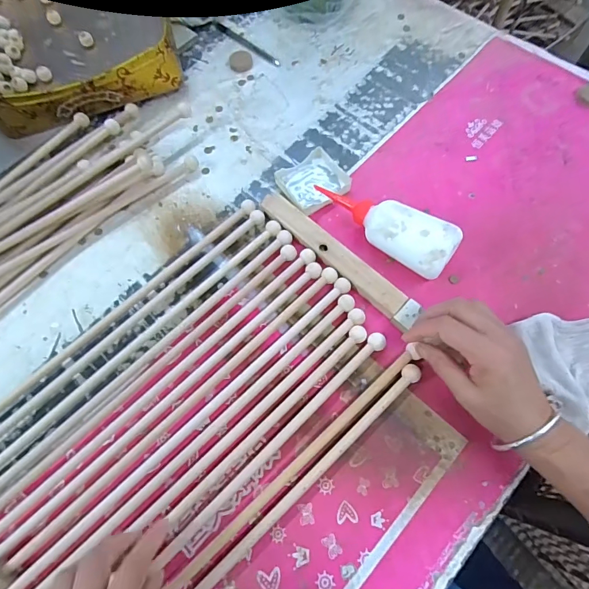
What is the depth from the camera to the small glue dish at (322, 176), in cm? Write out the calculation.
Opposite edges: (286, 198), (339, 166)
Physical size parallel to the image plane ~ 8.0 cm
Size in the image = sqrt((339 - 286)**2 + (198 - 166)**2) = 62 px
Focal length ~ 380 px
Depth = focal length * physical size / size in the image = 380 * 8.0 / 62 = 49.0 cm
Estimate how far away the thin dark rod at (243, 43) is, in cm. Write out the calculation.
Opposite edges: (213, 21), (280, 65)
Physical size parallel to the image plane ~ 12.7 cm
Size in the image = sqrt((280 - 213)**2 + (65 - 21)**2) = 80 px
Depth = focal length * physical size / size in the image = 380 * 12.7 / 80 = 60.3 cm
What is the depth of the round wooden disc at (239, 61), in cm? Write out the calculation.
Opposite edges: (228, 62), (253, 62)
Physical size parallel to the image plane ~ 3.9 cm
Size in the image = 253 - 228 = 25 px
Depth = focal length * physical size / size in the image = 380 * 3.9 / 25 = 59.3 cm
